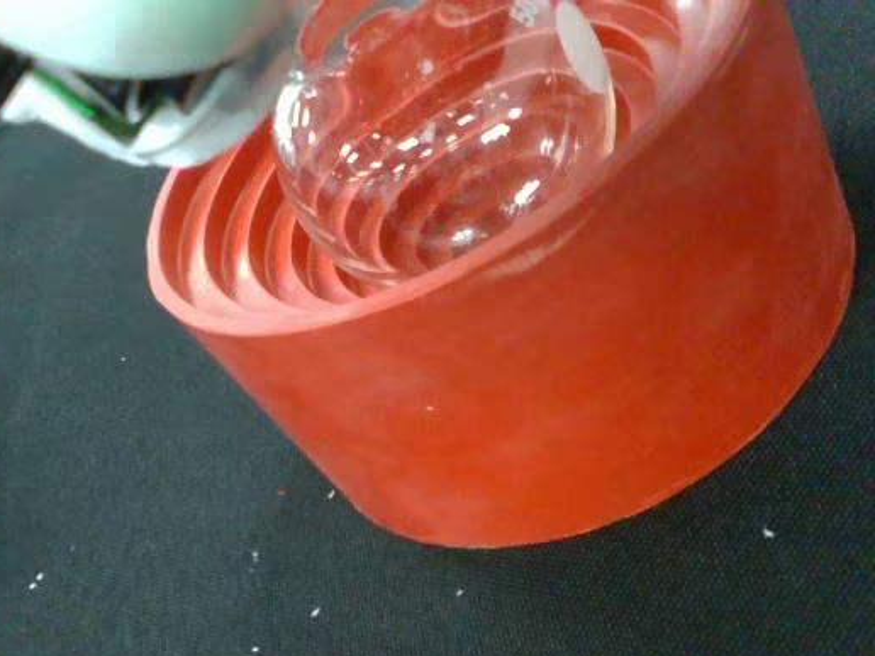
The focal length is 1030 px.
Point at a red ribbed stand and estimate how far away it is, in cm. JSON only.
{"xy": [523, 394], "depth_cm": 12.5}
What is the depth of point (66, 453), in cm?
23.3
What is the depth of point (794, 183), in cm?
13.1
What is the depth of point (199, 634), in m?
0.174
